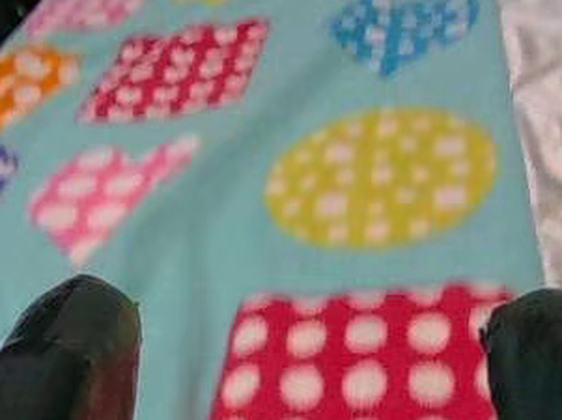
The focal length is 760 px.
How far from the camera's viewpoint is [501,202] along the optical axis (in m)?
0.416

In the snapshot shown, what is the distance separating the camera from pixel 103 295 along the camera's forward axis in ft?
0.309

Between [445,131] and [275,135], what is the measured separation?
11.0 centimetres

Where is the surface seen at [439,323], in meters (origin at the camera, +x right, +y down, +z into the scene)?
(0.074, 0.053, 0.351)

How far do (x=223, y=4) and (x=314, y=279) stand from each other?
40.2cm

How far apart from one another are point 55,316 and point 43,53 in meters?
0.666

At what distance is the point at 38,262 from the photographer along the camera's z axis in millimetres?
447

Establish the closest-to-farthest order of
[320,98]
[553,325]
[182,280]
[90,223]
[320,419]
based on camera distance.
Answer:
[553,325] → [320,419] → [182,280] → [90,223] → [320,98]

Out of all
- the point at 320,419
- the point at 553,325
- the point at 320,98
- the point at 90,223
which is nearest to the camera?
the point at 553,325

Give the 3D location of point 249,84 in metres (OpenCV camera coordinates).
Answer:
(-0.024, -0.093, 0.580)

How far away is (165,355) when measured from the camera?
1.191 feet

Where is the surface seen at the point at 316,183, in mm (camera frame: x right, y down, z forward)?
(21, -15, 459)

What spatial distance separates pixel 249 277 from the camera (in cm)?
40.1

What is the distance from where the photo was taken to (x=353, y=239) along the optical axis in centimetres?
41.1

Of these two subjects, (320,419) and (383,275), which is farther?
(383,275)

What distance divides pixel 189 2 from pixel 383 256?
1.408 feet

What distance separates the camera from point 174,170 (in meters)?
0.503

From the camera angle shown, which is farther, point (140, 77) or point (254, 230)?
point (140, 77)

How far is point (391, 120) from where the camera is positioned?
1.649 feet

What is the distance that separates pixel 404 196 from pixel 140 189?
0.562ft

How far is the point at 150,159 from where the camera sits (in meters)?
0.521

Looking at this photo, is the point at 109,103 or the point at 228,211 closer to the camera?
the point at 228,211

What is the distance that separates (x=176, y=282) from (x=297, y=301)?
0.070 metres
